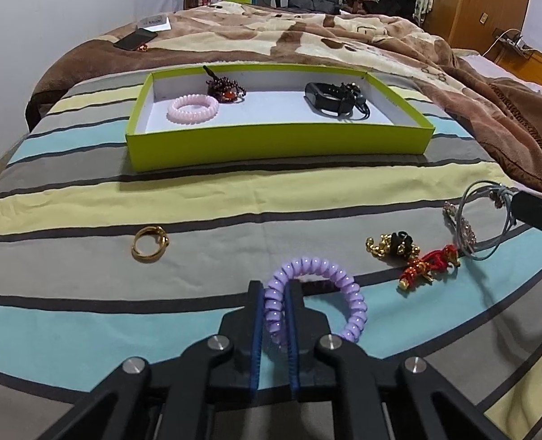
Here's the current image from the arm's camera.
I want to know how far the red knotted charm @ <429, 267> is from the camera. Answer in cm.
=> 14.8
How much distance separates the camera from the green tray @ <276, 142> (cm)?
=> 20.2
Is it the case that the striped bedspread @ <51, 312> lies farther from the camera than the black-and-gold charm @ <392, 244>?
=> No
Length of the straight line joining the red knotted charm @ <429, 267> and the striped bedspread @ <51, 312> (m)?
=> 0.225
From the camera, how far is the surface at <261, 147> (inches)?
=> 8.0
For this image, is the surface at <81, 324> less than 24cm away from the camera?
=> Yes
